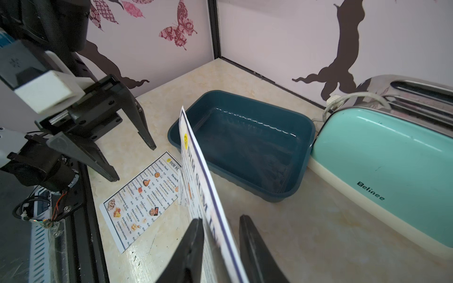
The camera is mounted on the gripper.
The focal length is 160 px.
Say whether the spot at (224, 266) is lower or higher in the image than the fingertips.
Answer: The spot at (224, 266) is lower in the image.
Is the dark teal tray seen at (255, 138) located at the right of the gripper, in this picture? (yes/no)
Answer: yes
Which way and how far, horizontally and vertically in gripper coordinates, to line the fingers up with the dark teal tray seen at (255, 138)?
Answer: Move the gripper 10.4 centimetres right and 13.7 centimetres down.
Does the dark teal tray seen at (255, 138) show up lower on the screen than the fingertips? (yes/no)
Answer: No.
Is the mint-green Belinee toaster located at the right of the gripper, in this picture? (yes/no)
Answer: yes
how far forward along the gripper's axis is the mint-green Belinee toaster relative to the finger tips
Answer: Roughly 16.5 centimetres.
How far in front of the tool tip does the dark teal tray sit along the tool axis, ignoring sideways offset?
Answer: 37.9 centimetres in the pointing direction.
